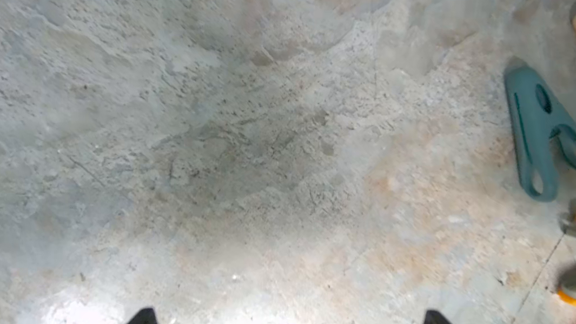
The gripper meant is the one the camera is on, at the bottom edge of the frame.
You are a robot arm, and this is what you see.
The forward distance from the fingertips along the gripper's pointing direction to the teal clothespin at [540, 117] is 0.082 meters.
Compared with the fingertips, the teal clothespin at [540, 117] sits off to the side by 0.112 meters to the right.
